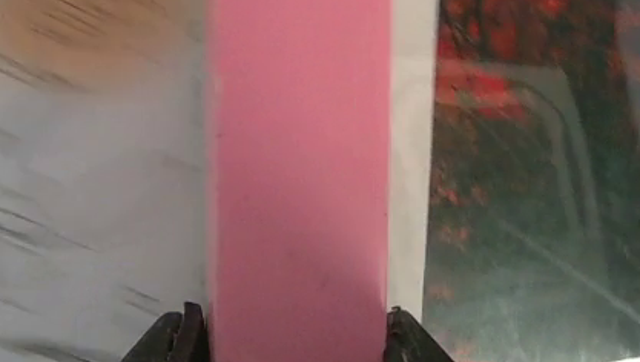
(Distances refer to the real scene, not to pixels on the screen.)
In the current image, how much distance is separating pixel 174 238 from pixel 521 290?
54 mm

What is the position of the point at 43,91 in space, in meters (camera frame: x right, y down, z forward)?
(-0.039, -0.013, 0.091)

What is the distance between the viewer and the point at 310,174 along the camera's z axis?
0.080 metres

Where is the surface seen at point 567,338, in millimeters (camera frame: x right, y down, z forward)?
(39, 25, 112)

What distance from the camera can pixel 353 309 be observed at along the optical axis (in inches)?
3.26

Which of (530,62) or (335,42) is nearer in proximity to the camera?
(335,42)

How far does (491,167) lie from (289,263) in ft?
0.124

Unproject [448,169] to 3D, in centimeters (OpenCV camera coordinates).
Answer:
(1.9, -0.2, 10.0)

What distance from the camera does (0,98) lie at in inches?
3.53

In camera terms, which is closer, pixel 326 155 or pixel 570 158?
pixel 326 155

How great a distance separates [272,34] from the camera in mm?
77

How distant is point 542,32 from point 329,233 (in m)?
0.046

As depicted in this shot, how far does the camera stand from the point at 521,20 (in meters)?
0.098

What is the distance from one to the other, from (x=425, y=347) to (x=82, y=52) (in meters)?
0.060

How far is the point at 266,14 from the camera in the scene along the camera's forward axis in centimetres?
7.6

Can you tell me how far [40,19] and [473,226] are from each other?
7.0 cm

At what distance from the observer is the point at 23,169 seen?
9.2 centimetres

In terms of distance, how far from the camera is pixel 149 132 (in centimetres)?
9.5

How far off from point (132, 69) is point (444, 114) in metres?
0.046

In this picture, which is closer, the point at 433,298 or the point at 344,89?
the point at 344,89

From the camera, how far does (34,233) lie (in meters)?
0.095
